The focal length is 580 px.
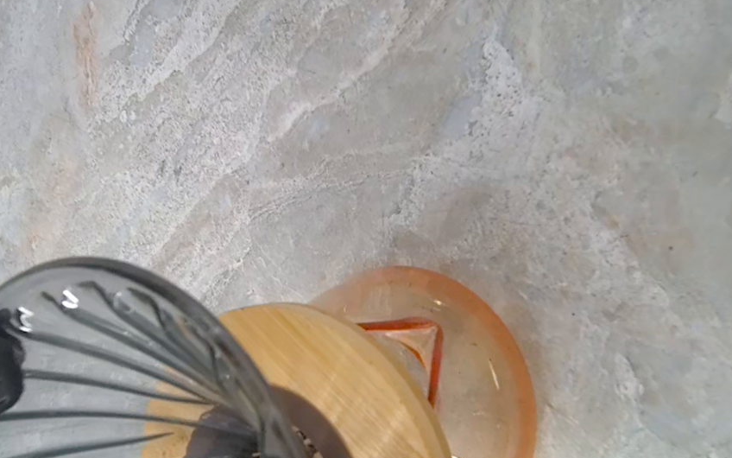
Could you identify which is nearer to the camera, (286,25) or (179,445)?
(179,445)

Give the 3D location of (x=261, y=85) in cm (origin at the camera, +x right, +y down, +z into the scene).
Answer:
(-5.1, -6.2, 28.0)

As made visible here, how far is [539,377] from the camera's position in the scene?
217 millimetres

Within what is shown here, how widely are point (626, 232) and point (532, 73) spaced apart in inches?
2.51

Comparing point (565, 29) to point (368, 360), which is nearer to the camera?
point (368, 360)

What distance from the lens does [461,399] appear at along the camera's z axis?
22.4 centimetres

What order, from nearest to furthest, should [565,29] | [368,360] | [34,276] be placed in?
[34,276]
[368,360]
[565,29]

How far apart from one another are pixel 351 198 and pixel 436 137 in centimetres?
4.4

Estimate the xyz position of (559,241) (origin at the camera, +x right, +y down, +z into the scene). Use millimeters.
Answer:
(69, 6, 217)

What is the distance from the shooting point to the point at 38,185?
0.355 metres

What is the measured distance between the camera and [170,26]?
30.9cm

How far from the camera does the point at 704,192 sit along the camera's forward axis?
19.8cm

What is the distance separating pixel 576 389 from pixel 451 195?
0.083 meters

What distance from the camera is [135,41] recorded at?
1.050ft

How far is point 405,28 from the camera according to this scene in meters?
0.248

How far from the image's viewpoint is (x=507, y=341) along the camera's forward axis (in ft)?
0.718

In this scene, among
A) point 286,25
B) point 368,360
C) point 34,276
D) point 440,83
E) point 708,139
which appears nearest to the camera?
point 34,276

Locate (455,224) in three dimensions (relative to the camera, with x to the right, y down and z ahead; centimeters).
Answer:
(3.4, 0.0, 23.4)

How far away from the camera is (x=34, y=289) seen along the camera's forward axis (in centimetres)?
11.2

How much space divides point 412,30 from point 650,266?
0.409ft

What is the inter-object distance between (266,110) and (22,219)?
0.197 meters

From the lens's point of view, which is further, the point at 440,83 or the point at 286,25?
the point at 286,25

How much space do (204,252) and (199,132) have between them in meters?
0.057
